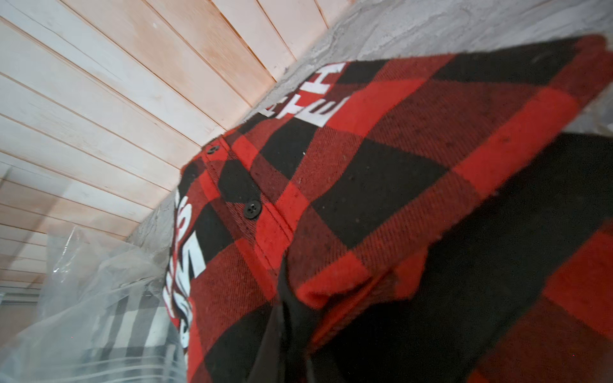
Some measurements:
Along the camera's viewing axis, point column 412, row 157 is 0.071 m out.
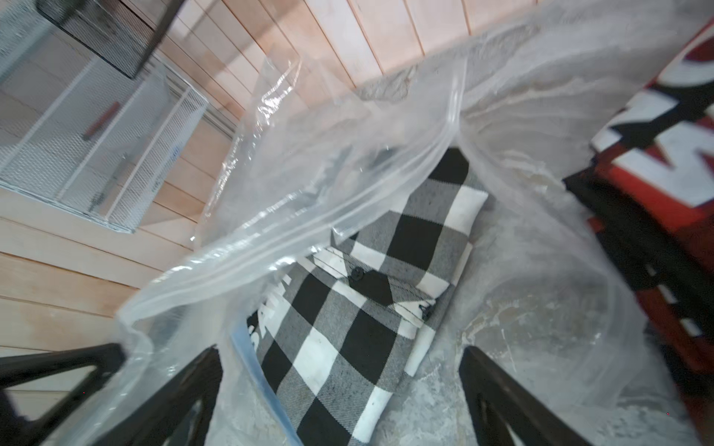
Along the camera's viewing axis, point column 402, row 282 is 0.215 m out.
